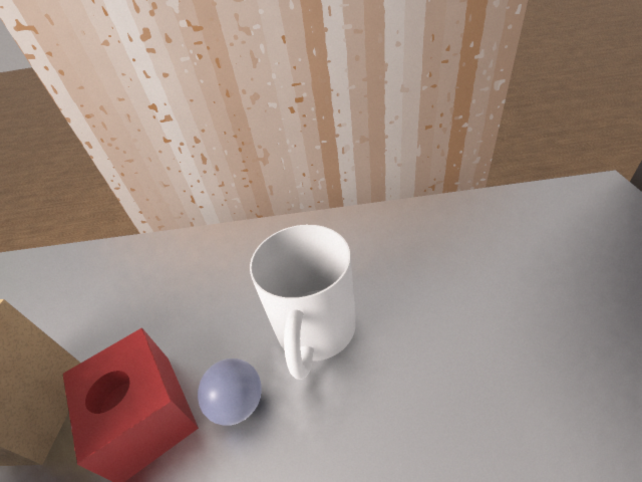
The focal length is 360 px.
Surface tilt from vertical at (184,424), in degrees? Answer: 0
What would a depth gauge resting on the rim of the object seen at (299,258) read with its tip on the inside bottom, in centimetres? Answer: 7.8
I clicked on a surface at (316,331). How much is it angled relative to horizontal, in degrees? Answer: 89
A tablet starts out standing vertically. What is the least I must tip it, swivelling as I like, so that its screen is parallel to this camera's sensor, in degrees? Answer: 43
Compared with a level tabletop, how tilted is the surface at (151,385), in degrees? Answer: 0
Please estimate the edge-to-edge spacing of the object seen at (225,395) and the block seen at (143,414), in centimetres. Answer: 1.0
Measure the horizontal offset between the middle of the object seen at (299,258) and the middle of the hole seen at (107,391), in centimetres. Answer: 14.7
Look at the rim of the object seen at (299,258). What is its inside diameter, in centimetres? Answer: 6.8
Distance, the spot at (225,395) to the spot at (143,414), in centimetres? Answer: 4.8
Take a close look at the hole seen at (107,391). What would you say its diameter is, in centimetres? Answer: 2.8
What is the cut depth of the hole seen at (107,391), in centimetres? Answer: 1.8
